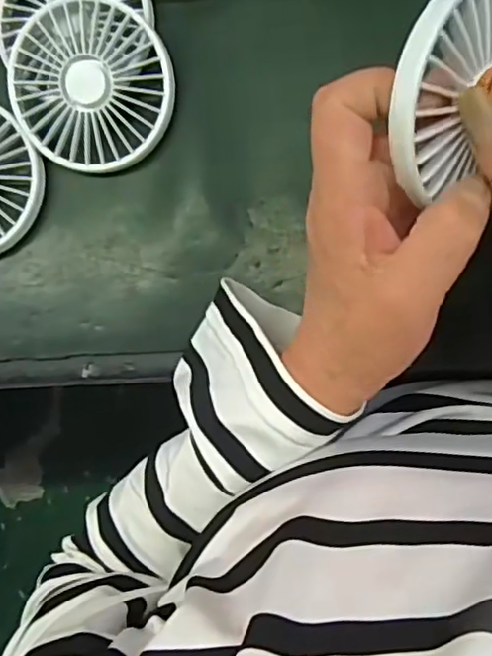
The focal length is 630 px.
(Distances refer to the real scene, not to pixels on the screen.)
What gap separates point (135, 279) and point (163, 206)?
4.4cm

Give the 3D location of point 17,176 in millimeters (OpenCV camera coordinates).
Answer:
(-127, -84, 367)

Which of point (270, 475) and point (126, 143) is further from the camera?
point (126, 143)

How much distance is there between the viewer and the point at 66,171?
0.364 m

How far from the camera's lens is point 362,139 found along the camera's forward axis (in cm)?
23.0

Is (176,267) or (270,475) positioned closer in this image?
(270,475)

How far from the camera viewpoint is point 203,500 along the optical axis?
0.938ft

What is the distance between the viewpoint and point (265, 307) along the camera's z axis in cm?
33.3

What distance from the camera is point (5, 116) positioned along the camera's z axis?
0.366 m

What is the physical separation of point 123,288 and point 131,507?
121mm

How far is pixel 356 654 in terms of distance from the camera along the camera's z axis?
7.16 inches

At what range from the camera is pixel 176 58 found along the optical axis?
1.170 feet

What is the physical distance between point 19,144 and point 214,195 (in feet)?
0.373

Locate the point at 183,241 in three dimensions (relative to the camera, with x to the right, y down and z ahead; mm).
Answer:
(-34, -48, 356)

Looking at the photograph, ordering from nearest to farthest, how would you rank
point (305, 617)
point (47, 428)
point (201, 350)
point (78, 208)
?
point (305, 617)
point (201, 350)
point (78, 208)
point (47, 428)

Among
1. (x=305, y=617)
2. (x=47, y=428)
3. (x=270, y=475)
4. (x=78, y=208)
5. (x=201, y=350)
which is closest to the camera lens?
(x=305, y=617)

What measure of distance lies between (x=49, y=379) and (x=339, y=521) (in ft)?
0.696

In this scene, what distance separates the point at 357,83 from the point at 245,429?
14.7 centimetres

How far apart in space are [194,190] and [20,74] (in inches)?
4.44

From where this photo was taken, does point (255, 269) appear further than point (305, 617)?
Yes

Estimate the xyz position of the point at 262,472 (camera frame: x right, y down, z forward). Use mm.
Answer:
(8, 64, 276)

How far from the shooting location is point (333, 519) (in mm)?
226

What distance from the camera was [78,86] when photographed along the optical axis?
0.350 m
